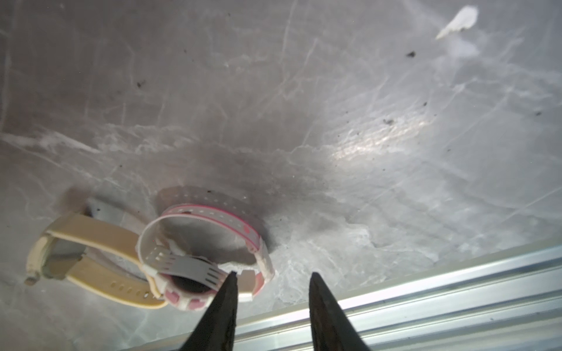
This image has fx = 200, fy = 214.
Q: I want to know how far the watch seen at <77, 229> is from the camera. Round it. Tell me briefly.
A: About 10 cm.
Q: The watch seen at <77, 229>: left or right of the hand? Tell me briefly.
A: That's left.
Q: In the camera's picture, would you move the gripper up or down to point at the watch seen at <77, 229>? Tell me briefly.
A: That's a move up.
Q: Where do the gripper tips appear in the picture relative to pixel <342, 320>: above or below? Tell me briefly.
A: In the picture, the gripper tips are above pixel <342, 320>.
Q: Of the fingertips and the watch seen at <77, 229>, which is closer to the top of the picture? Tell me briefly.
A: The watch seen at <77, 229> is closer to the top edge than the fingertips.
